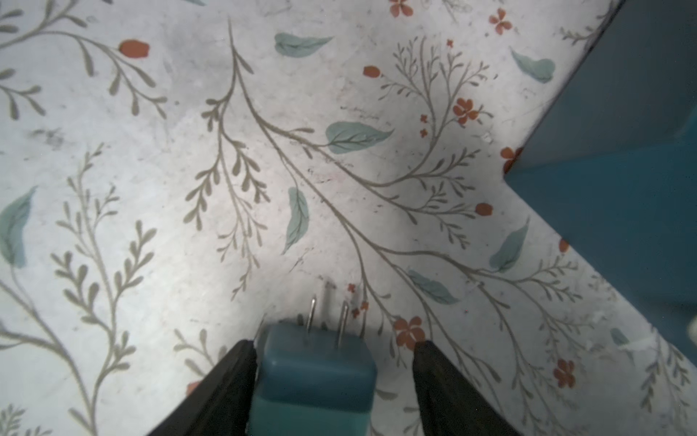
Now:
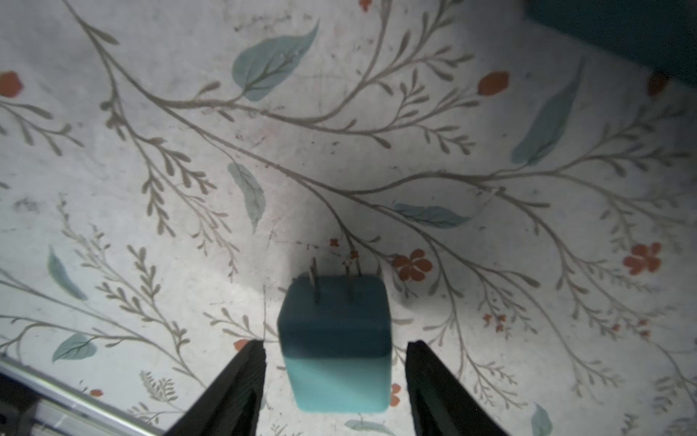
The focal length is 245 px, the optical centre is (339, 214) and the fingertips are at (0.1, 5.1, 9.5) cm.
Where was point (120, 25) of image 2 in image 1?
[262, 65]
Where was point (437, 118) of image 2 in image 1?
[450, 217]
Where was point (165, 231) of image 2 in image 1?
[193, 221]
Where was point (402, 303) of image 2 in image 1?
[391, 371]
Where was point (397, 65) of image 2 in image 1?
[433, 174]
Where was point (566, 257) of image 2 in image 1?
[518, 357]
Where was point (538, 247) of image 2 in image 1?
[501, 342]
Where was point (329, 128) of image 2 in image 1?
[379, 193]
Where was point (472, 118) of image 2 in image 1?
[470, 226]
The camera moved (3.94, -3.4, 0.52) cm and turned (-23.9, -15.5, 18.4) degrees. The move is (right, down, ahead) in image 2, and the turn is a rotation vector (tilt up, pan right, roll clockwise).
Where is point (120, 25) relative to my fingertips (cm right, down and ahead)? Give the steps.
Match in image 1: (262, 65)
Lens distortion: small
Without the rotation = (262, 65) rotated by (23.9, 15.5, -18.4) degrees = (238, -68)
Parallax in x = 238 − 120 = 118 px
Pixels from centre = 238 − 339 = -101 px
Depth = (focal length × move right − pixels from centre × move ahead) ÷ parallax = (245 × 3.94 − (-101) × 0.52) ÷ 118 = (965.3 − (-52.52)) ÷ 118 = 1017.82 ÷ 118 = 8.6 cm
Right of the camera ≈ -7.8 cm
Down from the camera ≈ -6.3 cm
Offset = (right, down, depth) − fingertips = (-7.8, -6.3, 8.6) − (0.1, 5.1, 9.5) = (-7.9, -11.4, -0.9) cm
Between the fingers? no
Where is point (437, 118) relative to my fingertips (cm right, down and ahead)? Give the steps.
Match in image 1: (450, 217)
Lens distortion: small
Without the rotation = (450, 217) rotated by (23.9, 15.5, -18.4) degrees = (541, 36)
Parallax in x = 541 − 437 = 104 px
Pixels from centre = 541 − 339 = 202 px
Depth = (focal length × move right − pixels from centre × move ahead) ÷ parallax = (245 × 3.94 − 202 × 0.52) ÷ 104 = (965.3 − 105.04) ÷ 104 = 860.26 ÷ 104 = 8.3 cm
Right of the camera ≈ 3.3 cm
Down from the camera ≈ -3.0 cm
Offset = (right, down, depth) − fingertips = (3.3, -3.0, 8.3) − (0.1, 5.1, 9.5) = (3.2, -8.1, -1.2) cm
Between the fingers? no
